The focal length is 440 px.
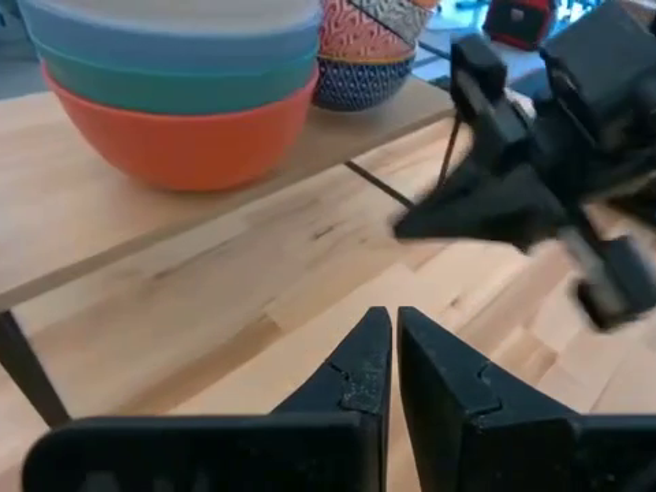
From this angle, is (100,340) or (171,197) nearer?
(171,197)

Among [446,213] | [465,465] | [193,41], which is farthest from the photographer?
[446,213]

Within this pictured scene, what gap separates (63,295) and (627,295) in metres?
0.445

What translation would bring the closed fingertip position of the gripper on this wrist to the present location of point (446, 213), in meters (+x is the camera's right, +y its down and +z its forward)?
(0.050, -0.038, 0.134)

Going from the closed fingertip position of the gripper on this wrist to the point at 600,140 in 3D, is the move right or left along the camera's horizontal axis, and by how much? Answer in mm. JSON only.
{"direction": "right", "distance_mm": 115}

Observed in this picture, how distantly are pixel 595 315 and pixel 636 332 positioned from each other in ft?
0.917

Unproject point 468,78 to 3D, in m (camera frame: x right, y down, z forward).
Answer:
(0.082, -0.098, 0.255)

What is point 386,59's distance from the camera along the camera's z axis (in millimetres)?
339

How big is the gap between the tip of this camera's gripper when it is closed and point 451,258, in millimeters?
409

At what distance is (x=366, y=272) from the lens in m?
0.473

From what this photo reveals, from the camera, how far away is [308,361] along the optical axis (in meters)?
0.386

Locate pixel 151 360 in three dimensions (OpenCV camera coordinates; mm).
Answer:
(-148, 96, 377)

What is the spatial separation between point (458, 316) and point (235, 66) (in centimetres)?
32.0

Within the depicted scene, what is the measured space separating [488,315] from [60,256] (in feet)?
1.210

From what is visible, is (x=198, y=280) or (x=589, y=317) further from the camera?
(x=198, y=280)

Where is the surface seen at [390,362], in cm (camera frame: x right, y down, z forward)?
(1.1, 2.0, 7.6)

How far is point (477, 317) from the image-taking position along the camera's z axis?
435 mm

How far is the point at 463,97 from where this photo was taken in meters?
0.266

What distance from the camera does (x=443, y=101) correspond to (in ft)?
1.464

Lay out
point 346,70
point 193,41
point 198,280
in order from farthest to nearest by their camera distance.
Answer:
point 198,280 → point 346,70 → point 193,41

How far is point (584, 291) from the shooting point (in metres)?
0.231

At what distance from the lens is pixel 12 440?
0.321 m

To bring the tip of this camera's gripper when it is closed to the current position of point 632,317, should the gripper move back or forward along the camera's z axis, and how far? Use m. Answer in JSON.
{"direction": "forward", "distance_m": 0.084}

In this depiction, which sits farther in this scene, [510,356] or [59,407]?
[510,356]

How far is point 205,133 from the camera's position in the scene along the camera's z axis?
23.6cm

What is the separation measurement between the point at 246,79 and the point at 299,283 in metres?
0.259

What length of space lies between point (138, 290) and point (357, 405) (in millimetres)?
415
